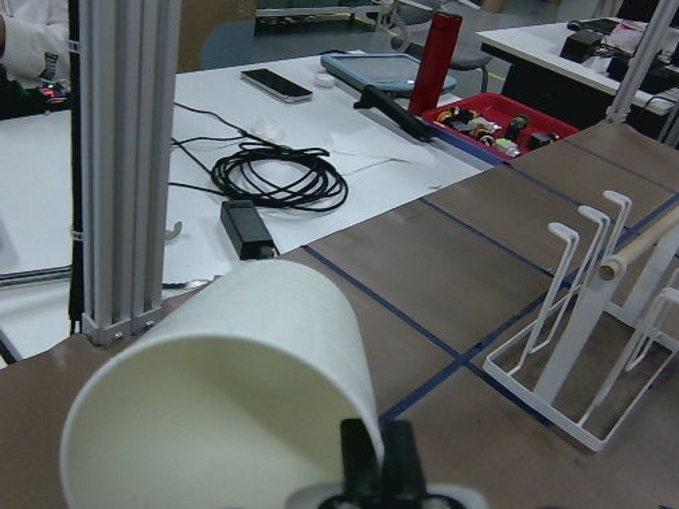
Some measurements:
Tell me which of the surface at x=163, y=305 and the surface at x=491, y=273 is more distant from the lens.
the surface at x=491, y=273
Please report the distance between the lens and the surface at x=167, y=328. (Unit: inches)
6.1 inches
The surface at x=175, y=454 — depth, in inches?
7.2 inches
how far away is the surface at x=375, y=361 from the camera in this shot
(Unit: inches)
24.4 inches
Tell me the distance from the viewpoint to the surface at x=312, y=102. (Unit: inches)
53.0 inches
